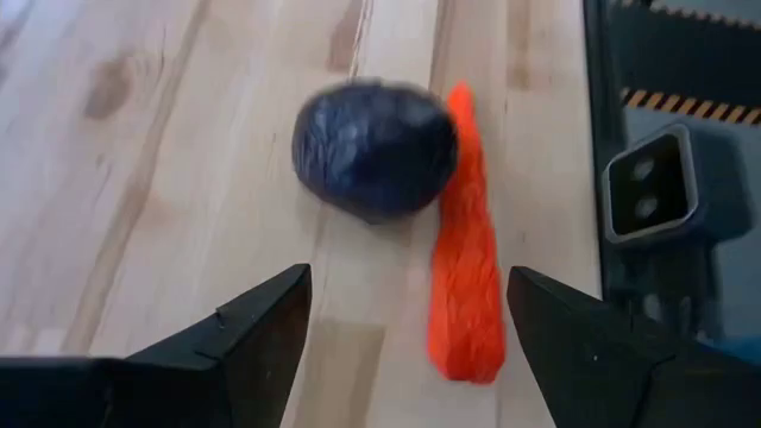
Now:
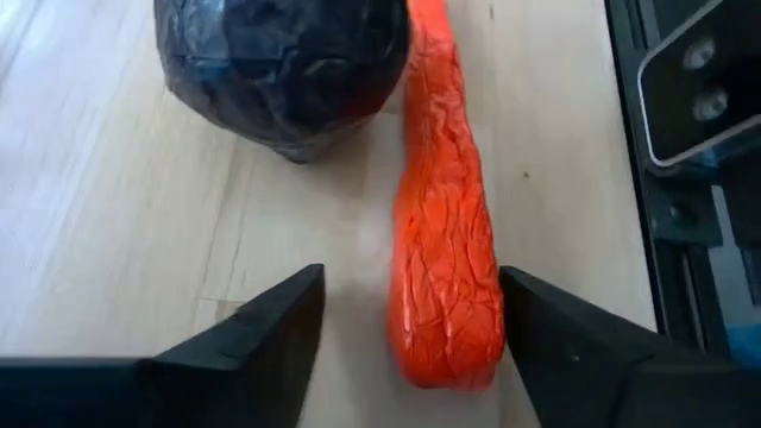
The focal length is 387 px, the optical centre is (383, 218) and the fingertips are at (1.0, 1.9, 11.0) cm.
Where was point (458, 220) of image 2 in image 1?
[480, 276]
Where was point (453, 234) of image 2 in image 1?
[476, 285]
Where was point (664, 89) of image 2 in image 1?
[620, 188]
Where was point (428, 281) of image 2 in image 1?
[460, 314]
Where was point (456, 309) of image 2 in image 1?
[476, 333]
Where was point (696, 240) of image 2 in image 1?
[636, 289]
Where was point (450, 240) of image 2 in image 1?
[474, 289]
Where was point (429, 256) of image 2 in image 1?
[461, 298]
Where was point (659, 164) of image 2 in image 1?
[615, 238]
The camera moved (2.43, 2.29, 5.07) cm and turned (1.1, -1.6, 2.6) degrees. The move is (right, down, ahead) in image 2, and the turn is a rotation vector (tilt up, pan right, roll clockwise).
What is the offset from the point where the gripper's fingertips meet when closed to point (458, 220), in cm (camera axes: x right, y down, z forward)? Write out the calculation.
In image 1: (480, 276)
Lens distortion: small
With the camera's turn undone = (480, 276) rotated by (-1.1, 1.6, -2.6) degrees = (495, 279)
Parallax in y = 279 - 220 = 59 px
Pixels from centre = 279 - 218 = 61 px
Depth = (focal length · move down - pixels from centre · move ahead) / parallax = (387 · 2.29 - 61 · 5.07) / 59 = (886.23 - 309.27) / 59 = 576.96 / 59 = 9.8 cm
Right of the camera = (x - centre x) · depth / focal length = (458 - 383) · 9.8 / 387 = 1.9 cm
Down from the camera = (y - centre y) · depth / focal length = (220 - 218) · 9.8 / 387 = 0.1 cm
From the fingertips = (right, down, depth) - fingertips = (1.9, 0.1, 9.8) - (1.0, 1.9, 11.0) = (0.9, -1.8, -1.2) cm
Between the fingers? no
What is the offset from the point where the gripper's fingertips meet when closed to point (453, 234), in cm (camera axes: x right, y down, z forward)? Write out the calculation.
In image 1: (476, 285)
Lens distortion: small
With the camera's turn undone = (476, 285) rotated by (-1.1, 1.6, -2.6) degrees = (491, 289)
Parallax in y = 289 - 234 = 55 px
Pixels from centre = 289 - 218 = 71 px
Depth = (focal length · move down - pixels from centre · move ahead) / parallax = (387 · 2.29 - 71 · 5.07) / 55 = (886.23 - 359.97) / 55 = 526.26 / 55 = 9.6 cm
Right of the camera = (x - centre x) · depth / focal length = (453 - 383) · 9.6 / 387 = 1.7 cm
Down from the camera = (y - centre y) · depth / focal length = (234 - 218) · 9.6 / 387 = 0.4 cm
From the fingertips = (right, down, depth) - fingertips = (1.7, 0.4, 9.6) - (1.0, 1.9, 11.0) = (0.7, -1.5, -1.4) cm
Between the fingers? no
